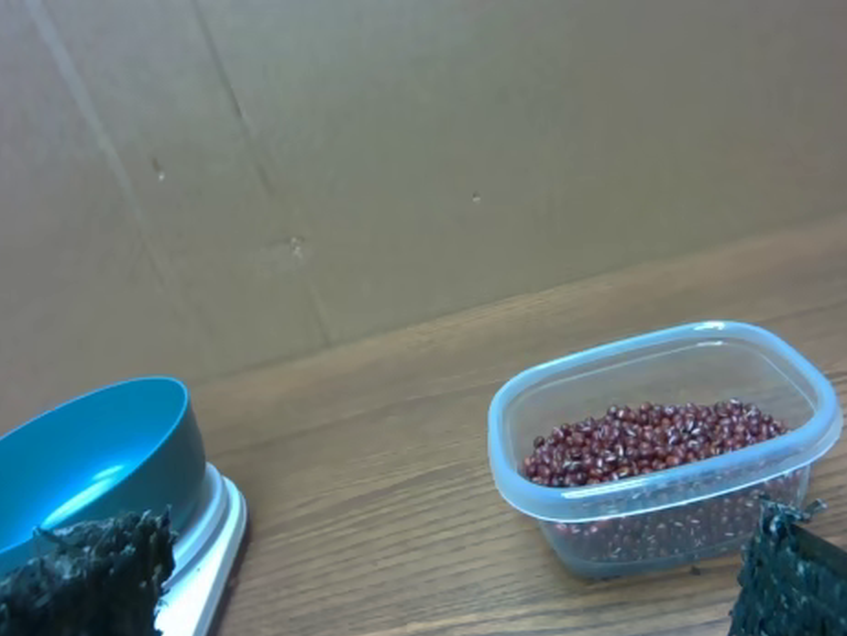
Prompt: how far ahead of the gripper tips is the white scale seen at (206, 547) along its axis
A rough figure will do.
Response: 8 in

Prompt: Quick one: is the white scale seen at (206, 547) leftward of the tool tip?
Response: Yes

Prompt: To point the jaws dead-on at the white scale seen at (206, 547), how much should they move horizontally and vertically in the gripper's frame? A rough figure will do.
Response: Left: 6 in, down: 8 in

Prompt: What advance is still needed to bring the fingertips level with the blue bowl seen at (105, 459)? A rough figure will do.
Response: 11 in

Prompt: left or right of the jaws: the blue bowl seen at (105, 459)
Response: Left

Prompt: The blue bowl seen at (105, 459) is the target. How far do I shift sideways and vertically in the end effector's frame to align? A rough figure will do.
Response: Left: 10 in, down: 8 in

